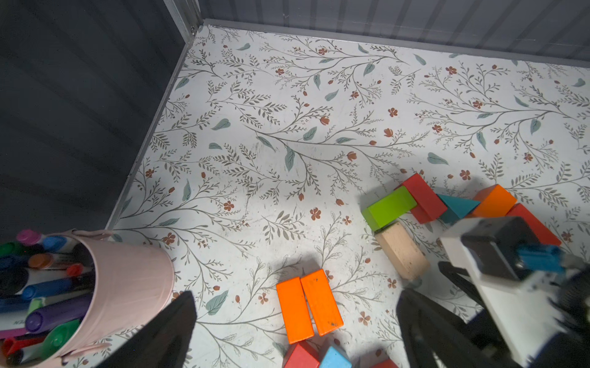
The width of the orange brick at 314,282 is 29 mm.
